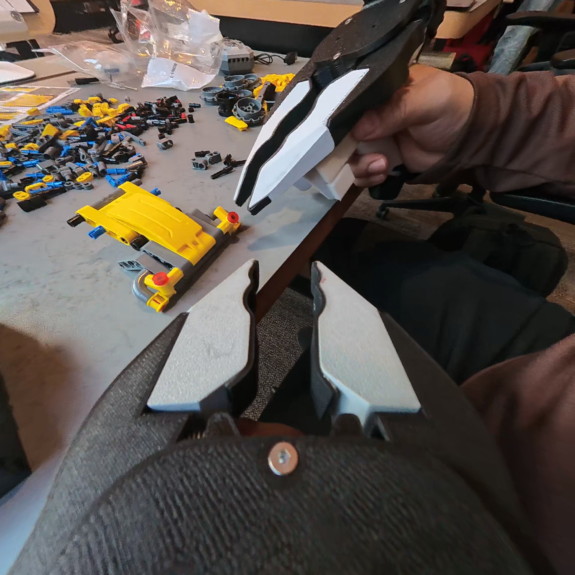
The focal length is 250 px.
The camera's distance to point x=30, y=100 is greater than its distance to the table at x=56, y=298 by 0.211 meters.
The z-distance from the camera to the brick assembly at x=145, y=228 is 0.144 meters.
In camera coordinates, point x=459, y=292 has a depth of 0.255 meters.
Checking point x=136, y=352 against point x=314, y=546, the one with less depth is point x=314, y=546.
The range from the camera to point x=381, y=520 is 0.042 meters.
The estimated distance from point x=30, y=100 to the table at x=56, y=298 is 0.427 meters.
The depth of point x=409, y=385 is 0.068 meters.
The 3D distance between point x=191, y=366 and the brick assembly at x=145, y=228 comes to 0.107 meters.
